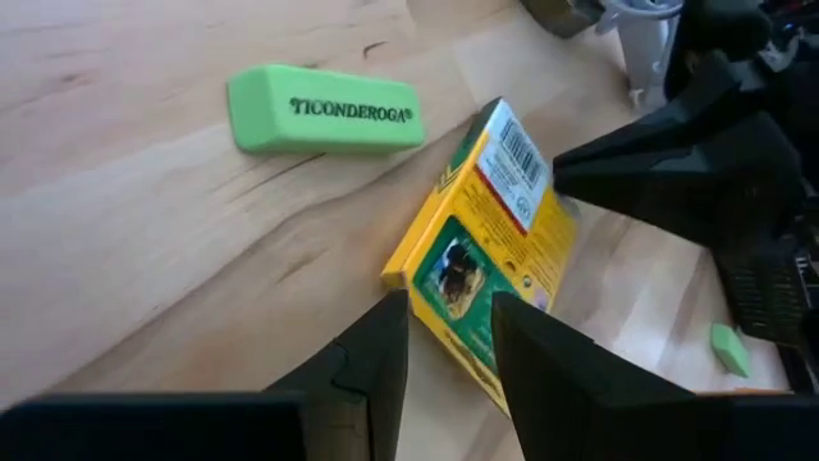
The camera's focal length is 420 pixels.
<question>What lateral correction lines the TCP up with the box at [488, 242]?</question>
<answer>Right 1.7 cm.</answer>
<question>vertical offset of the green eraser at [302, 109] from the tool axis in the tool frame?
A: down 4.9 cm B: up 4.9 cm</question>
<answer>B</answer>
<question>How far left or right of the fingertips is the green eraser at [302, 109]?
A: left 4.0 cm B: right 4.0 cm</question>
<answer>A</answer>
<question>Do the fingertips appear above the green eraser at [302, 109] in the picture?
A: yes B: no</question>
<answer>B</answer>
